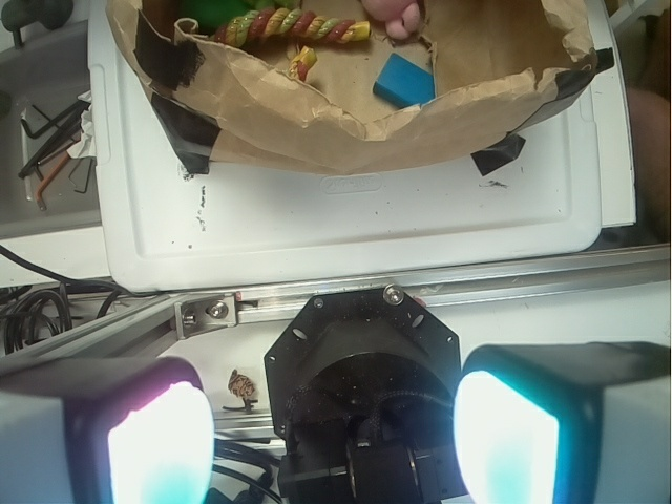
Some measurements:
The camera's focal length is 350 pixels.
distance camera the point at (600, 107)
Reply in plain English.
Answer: 283 millimetres from the camera.
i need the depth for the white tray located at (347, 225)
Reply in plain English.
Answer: 300 millimetres.
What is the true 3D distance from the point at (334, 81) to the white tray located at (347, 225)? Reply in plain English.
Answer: It's about 116 millimetres.
